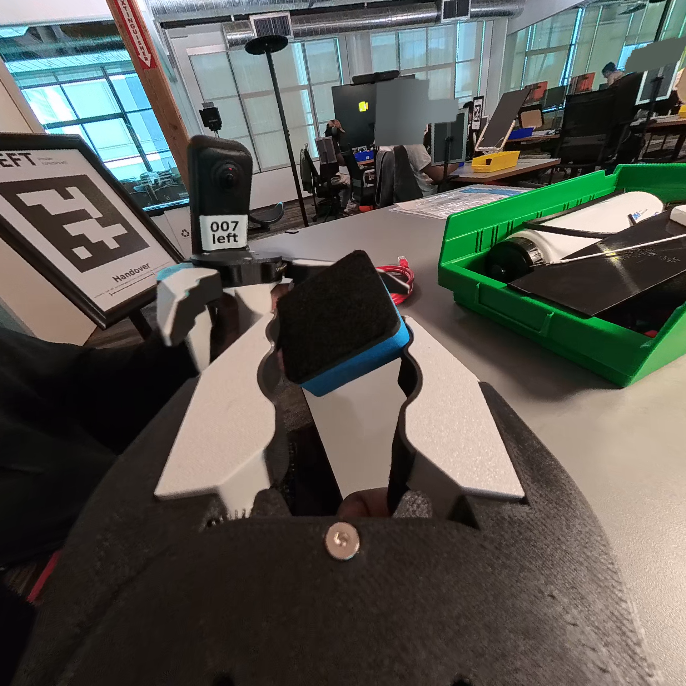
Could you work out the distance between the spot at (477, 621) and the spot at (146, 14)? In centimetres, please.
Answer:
545 cm
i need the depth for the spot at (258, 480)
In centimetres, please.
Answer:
7 cm
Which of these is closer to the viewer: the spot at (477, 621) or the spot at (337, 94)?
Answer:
The spot at (477, 621)
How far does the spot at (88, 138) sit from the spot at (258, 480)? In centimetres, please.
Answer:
664 cm
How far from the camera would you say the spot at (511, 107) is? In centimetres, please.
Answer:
248 cm
